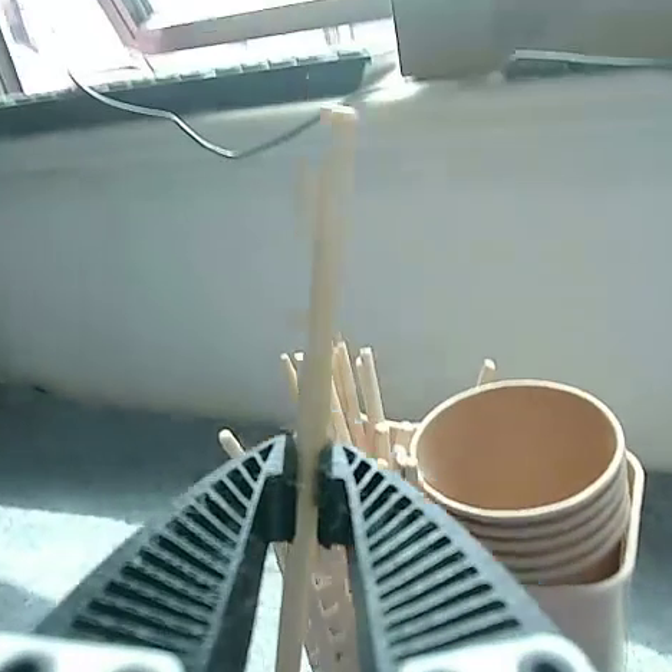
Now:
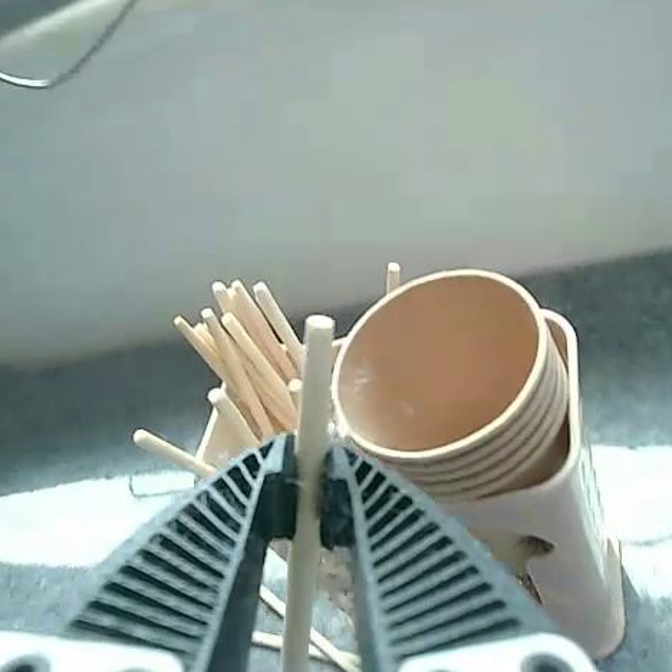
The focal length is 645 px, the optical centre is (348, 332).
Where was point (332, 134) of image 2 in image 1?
[448, 271]
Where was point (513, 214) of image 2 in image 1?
[592, 394]
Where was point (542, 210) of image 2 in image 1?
[621, 399]
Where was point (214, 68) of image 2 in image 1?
[368, 188]
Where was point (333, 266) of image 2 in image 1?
[407, 392]
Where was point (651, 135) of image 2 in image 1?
out of view
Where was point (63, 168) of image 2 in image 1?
[207, 234]
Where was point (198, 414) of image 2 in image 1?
hidden
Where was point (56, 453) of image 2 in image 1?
[87, 484]
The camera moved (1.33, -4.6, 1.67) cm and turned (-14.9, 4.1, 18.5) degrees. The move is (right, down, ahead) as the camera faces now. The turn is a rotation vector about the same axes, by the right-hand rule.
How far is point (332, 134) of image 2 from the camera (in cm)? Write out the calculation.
In image 1: (448, 271)
Lens distortion: small
Corrected for the turn = (448, 271) rotated by (14.9, -4.1, -18.5) degrees = (353, 74)
Parallax in y = 74 - 134 = -60 px
Pixels from centre = 74 - 332 = -258 px
Depth = (focal length * move down - pixels from centre * move ahead) / parallax = (645 * (-4.6) - (-258) * 1.67) / (-60) = (-2967 - (-430.86)) / (-60) = -2536.14 / (-60) = 42.3 cm
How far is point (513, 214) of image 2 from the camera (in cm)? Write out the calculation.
In image 1: (592, 394)
Lens distortion: small
Corrected for the turn = (592, 394) rotated by (14.9, -4.1, -18.5) degrees = (526, 155)
Parallax in y = 155 - 214 = -59 px
Pixels from centre = 155 - 332 = -177 px
Depth = (focal length * move down - pixels from centre * move ahead) / parallax = (645 * (-4.6) - (-177) * 1.67) / (-59) = (-2967 - (-295.59)) / (-59) = -2671.41 / (-59) = 45.3 cm
